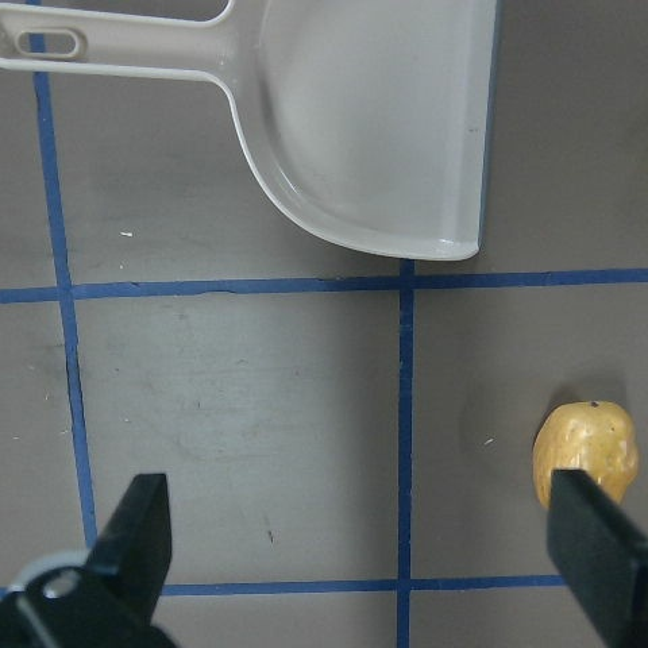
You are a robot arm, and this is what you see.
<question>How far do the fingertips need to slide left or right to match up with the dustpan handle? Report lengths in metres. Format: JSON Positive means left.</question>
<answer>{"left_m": 0.139}</answer>
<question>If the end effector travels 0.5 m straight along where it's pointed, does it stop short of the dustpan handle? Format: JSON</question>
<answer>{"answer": false}</answer>
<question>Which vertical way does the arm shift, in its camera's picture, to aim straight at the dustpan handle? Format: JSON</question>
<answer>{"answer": "up"}</answer>
